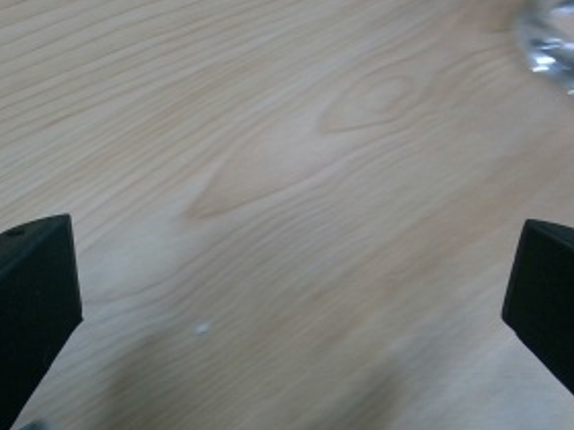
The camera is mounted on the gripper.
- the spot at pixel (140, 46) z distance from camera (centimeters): 16.8
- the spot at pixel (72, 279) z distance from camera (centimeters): 8.2
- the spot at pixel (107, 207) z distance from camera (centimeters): 13.2
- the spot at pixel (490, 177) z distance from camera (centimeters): 15.8
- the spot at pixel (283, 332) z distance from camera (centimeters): 12.1
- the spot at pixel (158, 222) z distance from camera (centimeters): 13.2
